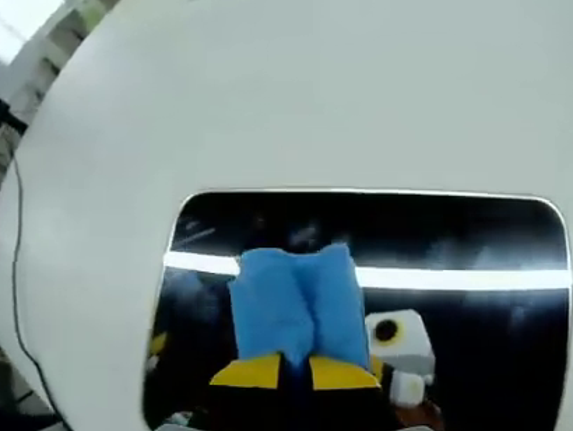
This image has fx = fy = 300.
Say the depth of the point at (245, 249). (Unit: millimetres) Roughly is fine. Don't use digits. One hundred fifty-nine millimetres.
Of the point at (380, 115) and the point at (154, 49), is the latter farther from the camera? Yes.
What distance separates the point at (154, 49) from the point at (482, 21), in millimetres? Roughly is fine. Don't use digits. Three hundred eighty-seven millimetres.
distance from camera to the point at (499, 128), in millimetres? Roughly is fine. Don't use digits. One hundred thirty-nine millimetres.
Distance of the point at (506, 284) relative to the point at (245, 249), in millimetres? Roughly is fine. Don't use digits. One hundred thirty-six millimetres.
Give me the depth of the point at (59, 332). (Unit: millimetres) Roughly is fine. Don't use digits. One hundred ninety-one millimetres.
